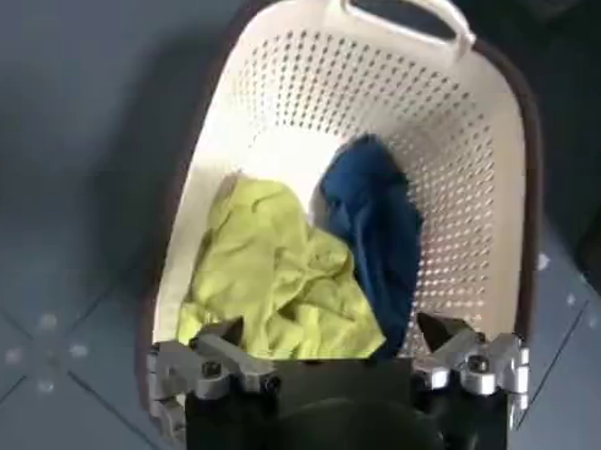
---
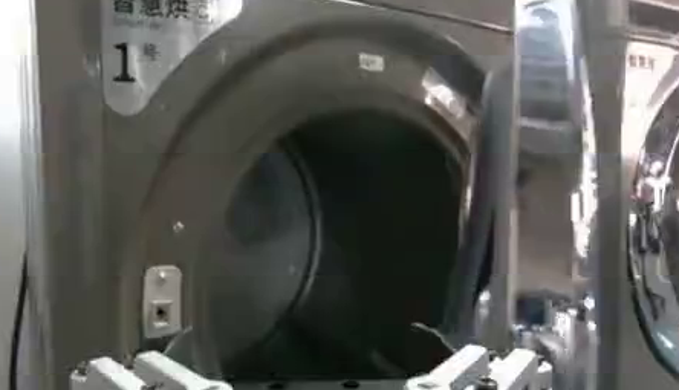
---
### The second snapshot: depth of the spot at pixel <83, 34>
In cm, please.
38.9 cm

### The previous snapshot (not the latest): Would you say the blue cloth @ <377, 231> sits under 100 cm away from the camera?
yes

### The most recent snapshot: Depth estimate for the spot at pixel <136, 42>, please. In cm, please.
40.9 cm

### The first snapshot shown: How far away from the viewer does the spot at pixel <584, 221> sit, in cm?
67.9 cm

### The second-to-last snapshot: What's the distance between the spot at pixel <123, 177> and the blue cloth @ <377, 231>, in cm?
36.0 cm

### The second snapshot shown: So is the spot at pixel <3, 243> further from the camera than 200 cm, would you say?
no

